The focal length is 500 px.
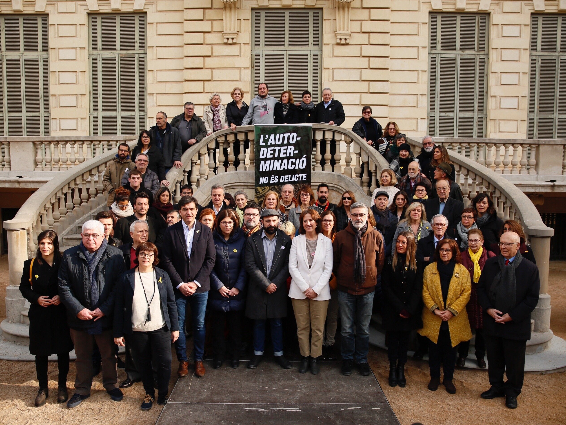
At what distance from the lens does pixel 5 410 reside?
494cm

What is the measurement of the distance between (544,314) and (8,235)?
7506mm

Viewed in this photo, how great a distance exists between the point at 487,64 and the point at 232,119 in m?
7.60

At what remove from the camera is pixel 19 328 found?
22.1 ft

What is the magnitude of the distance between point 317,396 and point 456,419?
1.34m

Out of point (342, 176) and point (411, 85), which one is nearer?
point (342, 176)

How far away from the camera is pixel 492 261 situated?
5.11 metres

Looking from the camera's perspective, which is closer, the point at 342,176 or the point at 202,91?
the point at 342,176

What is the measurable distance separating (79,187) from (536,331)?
7.59 metres

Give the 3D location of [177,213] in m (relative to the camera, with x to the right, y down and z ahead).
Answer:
(-1.22, 0.02, 5.86)

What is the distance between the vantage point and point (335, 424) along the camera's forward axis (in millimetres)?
4595

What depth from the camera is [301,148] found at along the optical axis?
8.73 metres

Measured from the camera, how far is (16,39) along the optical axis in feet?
44.1

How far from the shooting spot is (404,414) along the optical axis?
4.84 meters

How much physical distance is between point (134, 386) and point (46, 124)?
10.4 meters

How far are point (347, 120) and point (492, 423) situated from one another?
9156 millimetres

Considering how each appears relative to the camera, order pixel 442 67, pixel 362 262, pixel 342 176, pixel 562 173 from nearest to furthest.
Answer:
1. pixel 362 262
2. pixel 342 176
3. pixel 562 173
4. pixel 442 67

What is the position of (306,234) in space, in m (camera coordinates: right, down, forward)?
(0.26, 0.25, 5.62)

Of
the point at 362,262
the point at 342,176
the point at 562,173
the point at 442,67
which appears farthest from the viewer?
the point at 442,67

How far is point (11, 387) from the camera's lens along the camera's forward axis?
542 centimetres

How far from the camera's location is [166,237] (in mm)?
5408

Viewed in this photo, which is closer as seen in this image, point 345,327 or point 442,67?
point 345,327

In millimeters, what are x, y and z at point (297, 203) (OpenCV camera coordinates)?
(202, -135, 7194)
